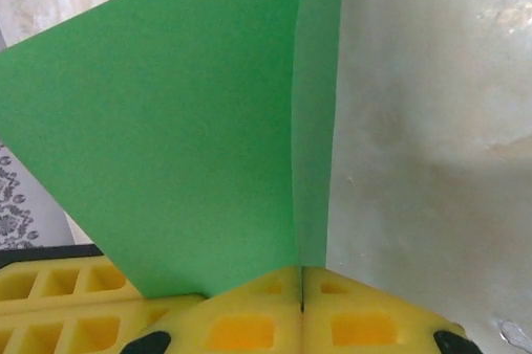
**What distance separates the paper at <168, 112> from the camera? Answer in a sentence.**
The distance between the camera and the paper at <168, 112> comes out to 8.3 centimetres.

**what's the side-to-side gap from the fingers to the paper at <168, 112>
Use a full sentence.**
With respect to the gripper tips, the lateral displacement of the paper at <168, 112> is 2.7 centimetres to the left.

**Am I supposed to move up or down in my camera frame to point at the paper at <168, 112>? Use a full sentence.**
In the wrist camera frame, the gripper points at the paper at <168, 112> by going up.

